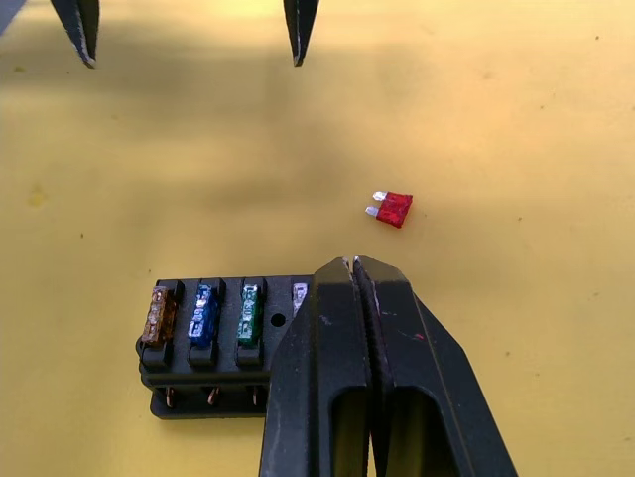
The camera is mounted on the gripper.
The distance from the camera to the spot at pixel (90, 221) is 17 centimetres.
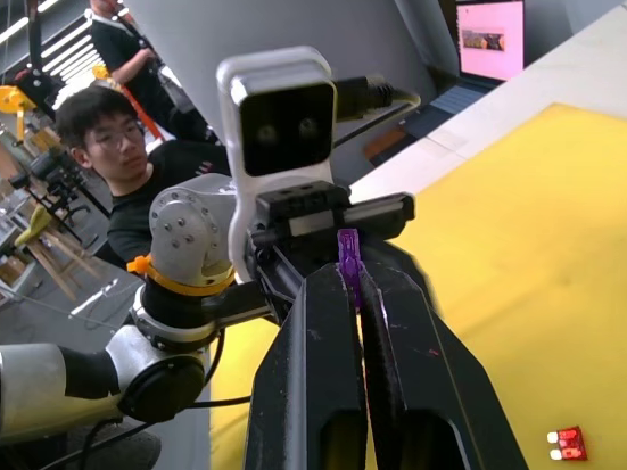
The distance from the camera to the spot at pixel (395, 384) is 6 centimetres.
